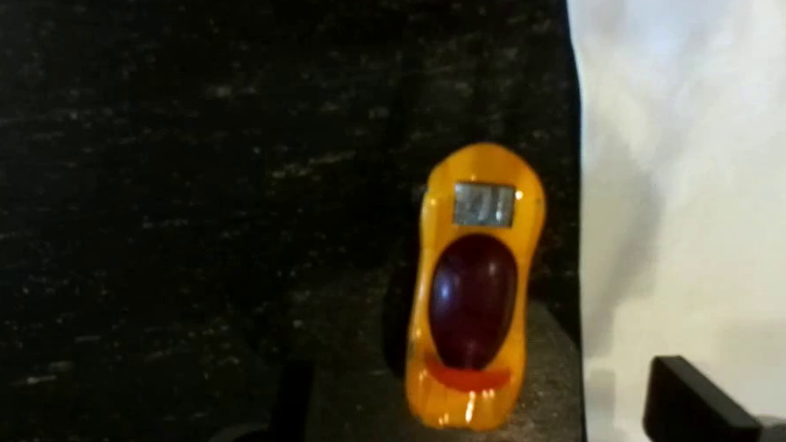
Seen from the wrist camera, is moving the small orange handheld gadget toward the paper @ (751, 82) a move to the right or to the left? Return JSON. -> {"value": "right"}
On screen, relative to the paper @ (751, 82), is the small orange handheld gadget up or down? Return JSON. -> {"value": "down"}
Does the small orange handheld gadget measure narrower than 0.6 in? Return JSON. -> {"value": false}
